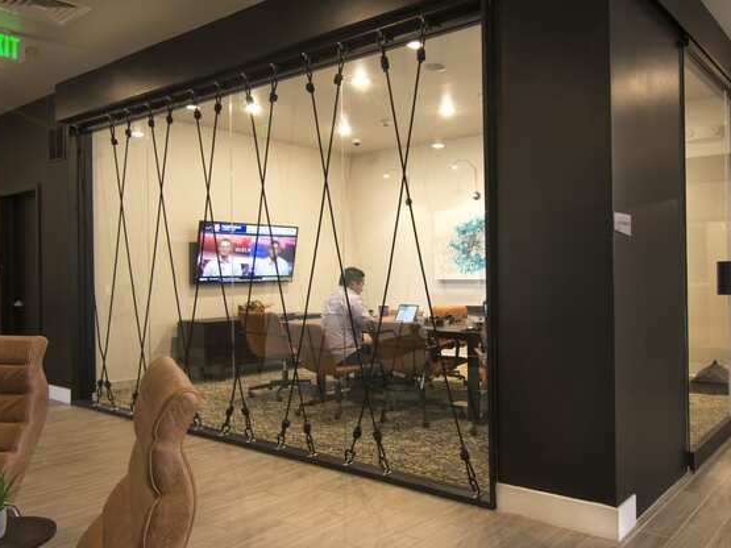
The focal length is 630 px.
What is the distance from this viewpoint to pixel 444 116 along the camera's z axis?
3473 mm

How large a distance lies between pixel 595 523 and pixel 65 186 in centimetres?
531

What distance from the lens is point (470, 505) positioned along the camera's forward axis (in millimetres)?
3197

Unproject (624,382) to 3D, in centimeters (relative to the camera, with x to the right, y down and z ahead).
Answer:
(118, 49, 287)

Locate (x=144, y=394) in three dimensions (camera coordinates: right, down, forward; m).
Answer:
(-0.54, 0.29, 1.55)

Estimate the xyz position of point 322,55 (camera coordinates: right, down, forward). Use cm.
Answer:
(-27, -136, 396)

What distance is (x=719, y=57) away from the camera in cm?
435

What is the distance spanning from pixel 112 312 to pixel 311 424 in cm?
258

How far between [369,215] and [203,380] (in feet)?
7.03

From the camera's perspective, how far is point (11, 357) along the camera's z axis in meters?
2.84

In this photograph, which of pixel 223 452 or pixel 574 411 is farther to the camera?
pixel 223 452

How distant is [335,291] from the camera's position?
158 inches

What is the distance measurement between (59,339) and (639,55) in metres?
5.40

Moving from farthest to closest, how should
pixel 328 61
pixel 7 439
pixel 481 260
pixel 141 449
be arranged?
pixel 328 61, pixel 481 260, pixel 7 439, pixel 141 449

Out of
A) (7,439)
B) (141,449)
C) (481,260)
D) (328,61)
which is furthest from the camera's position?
(328,61)

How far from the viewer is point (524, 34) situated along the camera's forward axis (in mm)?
3018

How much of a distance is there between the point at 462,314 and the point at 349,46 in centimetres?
174

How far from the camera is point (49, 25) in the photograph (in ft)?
14.9

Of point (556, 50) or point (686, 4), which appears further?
point (686, 4)

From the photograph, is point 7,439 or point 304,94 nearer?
point 7,439

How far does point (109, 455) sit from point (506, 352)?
2.77 m

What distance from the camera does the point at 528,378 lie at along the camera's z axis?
3026 millimetres

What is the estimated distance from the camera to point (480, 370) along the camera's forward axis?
331 cm
